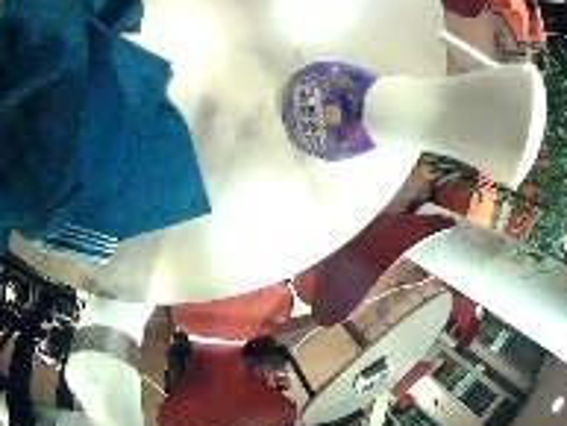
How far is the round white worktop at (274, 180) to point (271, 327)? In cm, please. Approximately 83.3 cm.
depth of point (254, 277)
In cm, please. About 33.7 cm.
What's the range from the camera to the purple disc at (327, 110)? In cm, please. About 18.1 cm from the camera.
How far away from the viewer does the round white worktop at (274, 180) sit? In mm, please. Somewhere near 291 mm.
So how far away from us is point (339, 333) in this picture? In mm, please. Around 2163 mm.
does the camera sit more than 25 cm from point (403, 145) no
